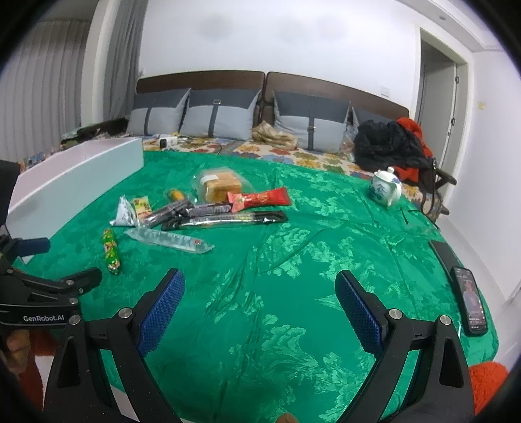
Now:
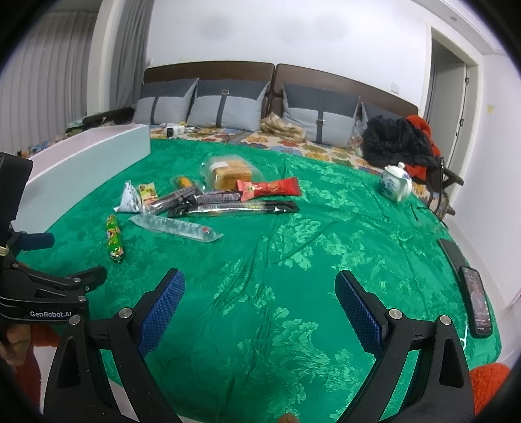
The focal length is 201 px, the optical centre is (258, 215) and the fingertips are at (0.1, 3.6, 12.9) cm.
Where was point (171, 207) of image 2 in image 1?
[164, 220]
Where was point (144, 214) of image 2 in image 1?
[139, 227]
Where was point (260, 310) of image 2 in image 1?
[250, 317]
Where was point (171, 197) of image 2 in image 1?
[164, 211]
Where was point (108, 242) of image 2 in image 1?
[105, 255]
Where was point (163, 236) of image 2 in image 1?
[157, 248]
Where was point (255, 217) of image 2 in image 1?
[245, 228]
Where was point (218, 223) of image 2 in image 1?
[209, 235]
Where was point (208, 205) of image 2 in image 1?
[200, 218]
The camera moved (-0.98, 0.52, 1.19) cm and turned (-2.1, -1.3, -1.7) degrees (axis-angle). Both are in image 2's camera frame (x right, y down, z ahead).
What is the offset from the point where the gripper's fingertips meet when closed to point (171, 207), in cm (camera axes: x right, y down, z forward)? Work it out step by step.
Match in image 1: (164, 220)
Lens distortion: small
Without the rotation = (164, 220) rotated by (2.1, 1.3, 1.7) degrees = (170, 210)
Disparity in y = 210 - 207 = 3 px, too small to triangulate
Depth ~ 31.0 cm
Right of the camera ~ -14.4 cm
Down from the camera ~ -1.3 cm
From the fingertips = (right, down, depth) - fingertips = (-14.4, -1.3, 31.0) - (0.1, 3.6, 12.9) = (-14.5, -4.9, 18.1) cm
If I closed now, would that point be between the fingertips? no
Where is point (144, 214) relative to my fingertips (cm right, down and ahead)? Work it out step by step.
Match in image 1: (139, 227)
Lens distortion: too large to triangulate
Depth ~ 27.6 cm
Right of the camera ~ -17.6 cm
Down from the camera ~ -0.2 cm
From the fingertips = (right, down, depth) - fingertips = (-17.6, -0.2, 27.6) - (0.1, 3.6, 12.9) = (-17.7, -3.8, 14.7) cm
If I closed now, would that point be between the fingertips? no
